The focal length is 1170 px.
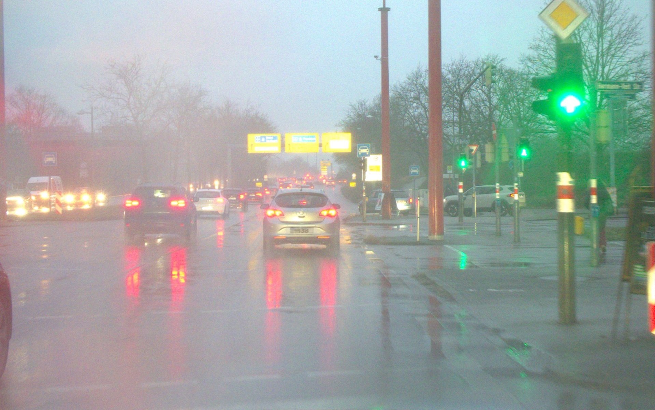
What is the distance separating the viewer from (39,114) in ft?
147

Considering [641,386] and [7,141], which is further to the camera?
[7,141]

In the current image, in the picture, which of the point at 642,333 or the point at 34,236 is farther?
the point at 34,236

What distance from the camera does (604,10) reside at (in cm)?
1280

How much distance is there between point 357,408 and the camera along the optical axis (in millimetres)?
8193

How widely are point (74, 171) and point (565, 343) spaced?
37.8 metres

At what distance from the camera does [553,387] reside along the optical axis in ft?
31.3

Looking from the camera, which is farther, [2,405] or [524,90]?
[524,90]

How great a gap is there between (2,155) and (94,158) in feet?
23.9

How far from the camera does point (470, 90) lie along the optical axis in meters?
13.2

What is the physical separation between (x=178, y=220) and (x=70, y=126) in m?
14.8

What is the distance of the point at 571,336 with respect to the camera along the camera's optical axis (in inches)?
376

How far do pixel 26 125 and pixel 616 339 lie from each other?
38.2 metres

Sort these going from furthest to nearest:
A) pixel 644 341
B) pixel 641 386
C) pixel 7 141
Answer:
pixel 7 141
pixel 644 341
pixel 641 386

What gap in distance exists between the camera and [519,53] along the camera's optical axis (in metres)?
13.0

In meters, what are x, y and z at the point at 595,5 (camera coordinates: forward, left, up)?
(12.74, -2.95, 2.11)

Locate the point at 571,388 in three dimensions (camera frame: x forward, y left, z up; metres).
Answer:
(9.50, -2.00, -1.51)

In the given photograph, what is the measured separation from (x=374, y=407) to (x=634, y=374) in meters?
2.45

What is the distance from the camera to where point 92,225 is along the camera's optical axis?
51.6m

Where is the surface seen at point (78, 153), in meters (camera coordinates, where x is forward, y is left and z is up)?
(51.45, 10.88, 2.07)

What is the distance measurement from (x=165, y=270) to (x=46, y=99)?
51.2 ft

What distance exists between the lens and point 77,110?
149 ft

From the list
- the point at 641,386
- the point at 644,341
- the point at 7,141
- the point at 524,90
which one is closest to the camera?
the point at 641,386
